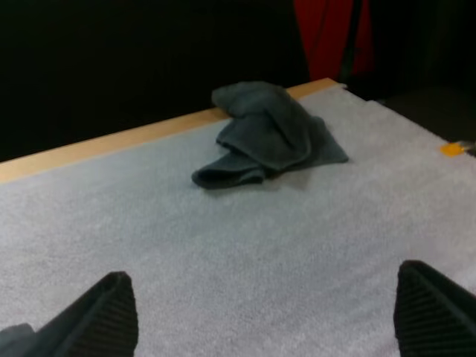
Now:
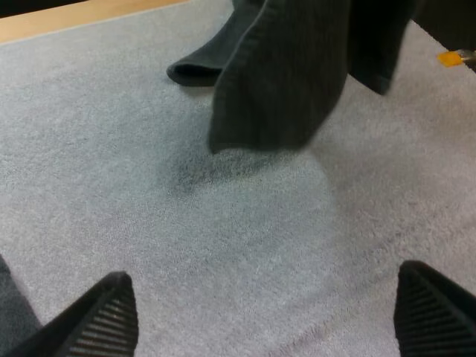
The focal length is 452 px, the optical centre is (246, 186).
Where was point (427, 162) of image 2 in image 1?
[441, 239]
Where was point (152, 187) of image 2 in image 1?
[180, 276]
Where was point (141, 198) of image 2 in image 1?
[170, 286]
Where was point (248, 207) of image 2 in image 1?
[270, 289]
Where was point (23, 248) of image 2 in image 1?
hidden
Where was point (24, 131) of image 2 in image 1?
[68, 236]
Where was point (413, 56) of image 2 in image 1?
[415, 150]
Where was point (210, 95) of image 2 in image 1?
[231, 195]
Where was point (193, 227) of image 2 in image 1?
[218, 310]
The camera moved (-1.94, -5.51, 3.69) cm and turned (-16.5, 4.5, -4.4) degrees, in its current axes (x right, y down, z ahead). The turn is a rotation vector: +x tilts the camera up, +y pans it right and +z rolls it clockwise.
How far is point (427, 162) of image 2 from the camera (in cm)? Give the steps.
In image 1: (441, 239)
Lens distortion: small
With the camera's turn undone = (441, 239) rotated by (16.5, -4.5, 4.4) degrees = (401, 121)
Parallax in y = 121 - 162 = -41 px
Pixels from centre = 121 - 186 = -65 px
Depth = (focal length * move down - pixels from centre * move ahead) / parallax = (452 * (-5.51) - (-65) * 3.69) / (-41) = (-2490.52 - (-239.85)) / (-41) = -2250.67 / (-41) = 54.9 cm
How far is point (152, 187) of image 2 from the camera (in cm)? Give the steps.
In image 1: (180, 276)
Lens distortion: small
With the camera's turn undone = (180, 276) rotated by (16.5, -4.5, 4.4) degrees = (142, 138)
Parallax in y = 138 - 187 = -49 px
Pixels from centre = 138 - 186 = -48 px
Depth = (focal length * move down - pixels from centre * move ahead) / parallax = (452 * (-5.51) - (-48) * 3.69) / (-49) = (-2490.52 - (-177.12)) / (-49) = -2313.4 / (-49) = 47.2 cm
